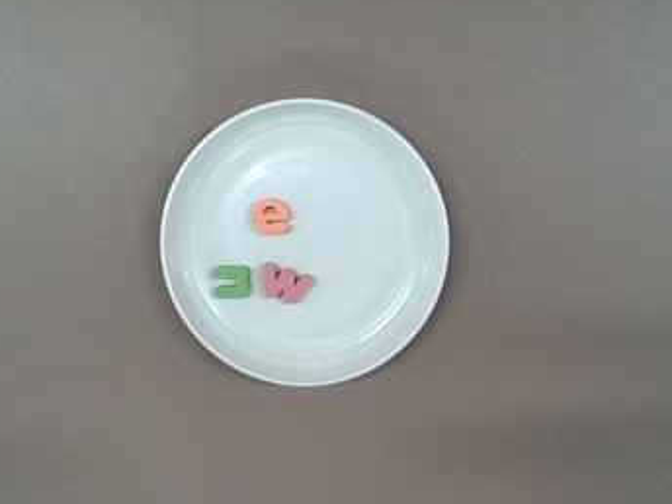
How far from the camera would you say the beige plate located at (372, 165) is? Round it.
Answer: about 21 inches
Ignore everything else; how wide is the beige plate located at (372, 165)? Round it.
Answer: about 8 inches
